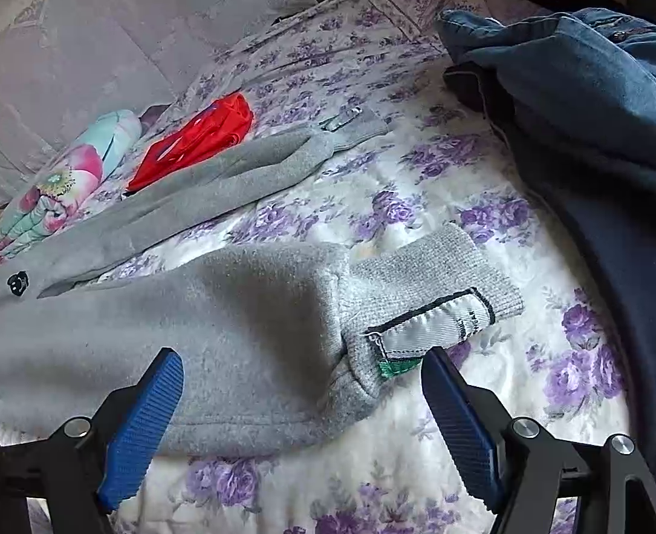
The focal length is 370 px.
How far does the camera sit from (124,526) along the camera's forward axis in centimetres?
14.3

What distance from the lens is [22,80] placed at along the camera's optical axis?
2.392 feet

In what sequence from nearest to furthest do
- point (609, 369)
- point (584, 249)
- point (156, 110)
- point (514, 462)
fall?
point (514, 462) → point (609, 369) → point (584, 249) → point (156, 110)

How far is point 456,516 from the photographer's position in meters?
0.102

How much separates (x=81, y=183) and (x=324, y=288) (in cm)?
74.0

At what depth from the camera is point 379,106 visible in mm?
405

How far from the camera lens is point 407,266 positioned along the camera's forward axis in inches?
6.52

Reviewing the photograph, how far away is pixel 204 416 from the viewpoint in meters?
0.168

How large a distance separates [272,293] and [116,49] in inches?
39.09

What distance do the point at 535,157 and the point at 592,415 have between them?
0.158 metres

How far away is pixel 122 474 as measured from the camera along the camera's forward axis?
6.3 cm

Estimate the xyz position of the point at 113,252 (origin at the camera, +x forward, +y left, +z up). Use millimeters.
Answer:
(359, 232, 15)

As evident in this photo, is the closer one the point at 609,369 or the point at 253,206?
the point at 609,369

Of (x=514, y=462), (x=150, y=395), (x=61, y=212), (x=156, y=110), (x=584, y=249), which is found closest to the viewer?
(x=514, y=462)

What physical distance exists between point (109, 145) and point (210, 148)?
0.457 metres

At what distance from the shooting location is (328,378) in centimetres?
14.6

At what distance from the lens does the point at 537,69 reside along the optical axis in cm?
18.7

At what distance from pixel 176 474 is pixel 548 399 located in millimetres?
168

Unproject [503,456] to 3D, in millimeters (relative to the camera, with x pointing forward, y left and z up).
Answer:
(67, -38, -41)

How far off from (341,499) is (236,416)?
0.065m

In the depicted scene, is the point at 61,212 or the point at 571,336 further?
the point at 61,212

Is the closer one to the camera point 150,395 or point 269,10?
point 150,395

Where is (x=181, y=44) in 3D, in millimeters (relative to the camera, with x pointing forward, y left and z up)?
(772, 366, 564)
